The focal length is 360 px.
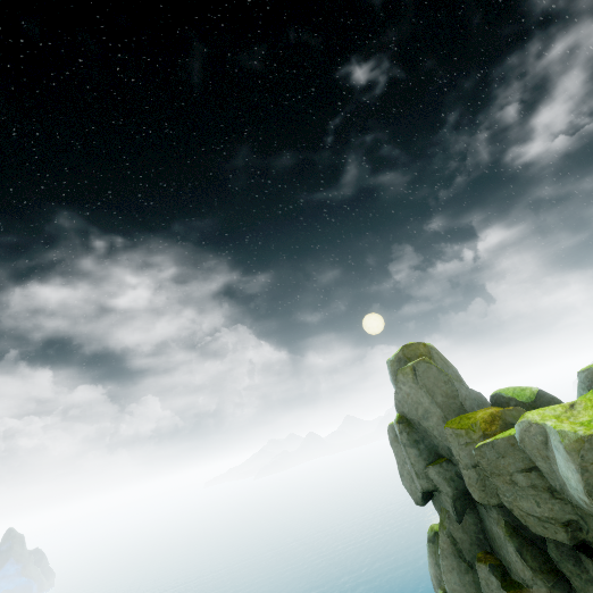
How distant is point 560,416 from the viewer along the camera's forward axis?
896cm

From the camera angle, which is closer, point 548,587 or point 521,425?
point 521,425

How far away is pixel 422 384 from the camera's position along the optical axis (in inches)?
580

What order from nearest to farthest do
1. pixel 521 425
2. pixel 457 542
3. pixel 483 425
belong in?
1. pixel 521 425
2. pixel 483 425
3. pixel 457 542

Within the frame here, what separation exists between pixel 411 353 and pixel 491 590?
8.41 metres

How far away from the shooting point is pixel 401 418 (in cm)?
1533

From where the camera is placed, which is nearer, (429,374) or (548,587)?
(548,587)

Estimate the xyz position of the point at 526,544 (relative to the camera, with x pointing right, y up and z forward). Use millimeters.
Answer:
(7038, -7646, 11183)

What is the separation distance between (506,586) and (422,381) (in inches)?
264

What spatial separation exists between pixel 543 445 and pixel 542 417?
658mm

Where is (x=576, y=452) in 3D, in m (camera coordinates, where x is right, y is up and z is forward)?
(5.90, -3.33, 7.72)

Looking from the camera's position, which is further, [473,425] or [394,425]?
[394,425]

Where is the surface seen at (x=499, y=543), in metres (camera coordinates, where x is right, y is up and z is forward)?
(6.68, -8.19, 12.02)

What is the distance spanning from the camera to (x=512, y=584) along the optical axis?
448 inches

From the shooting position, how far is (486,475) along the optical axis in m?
11.4

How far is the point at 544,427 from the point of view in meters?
8.71

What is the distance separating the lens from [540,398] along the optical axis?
13.1m

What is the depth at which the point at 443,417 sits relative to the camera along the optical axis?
45.9ft

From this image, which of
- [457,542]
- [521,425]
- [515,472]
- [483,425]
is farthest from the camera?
[457,542]

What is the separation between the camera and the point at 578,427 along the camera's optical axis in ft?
26.4

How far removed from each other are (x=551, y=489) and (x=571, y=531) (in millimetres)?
981

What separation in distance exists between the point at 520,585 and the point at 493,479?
12.3 ft

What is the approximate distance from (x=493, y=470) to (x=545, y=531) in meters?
1.72
